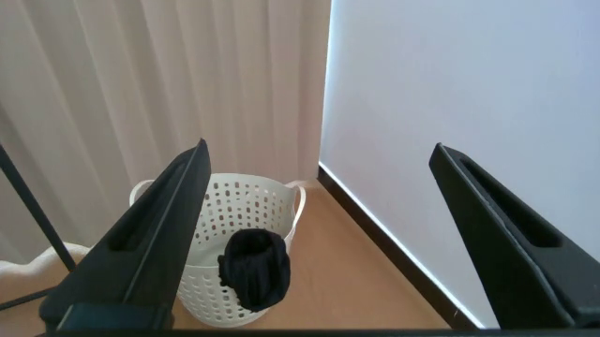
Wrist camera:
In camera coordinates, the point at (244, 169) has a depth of 52.0 in.
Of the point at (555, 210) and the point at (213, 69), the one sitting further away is the point at (213, 69).
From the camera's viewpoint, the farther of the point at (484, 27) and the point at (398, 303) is the point at (398, 303).
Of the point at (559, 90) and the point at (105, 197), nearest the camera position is the point at (559, 90).
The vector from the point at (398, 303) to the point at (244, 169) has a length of 31.1 in.
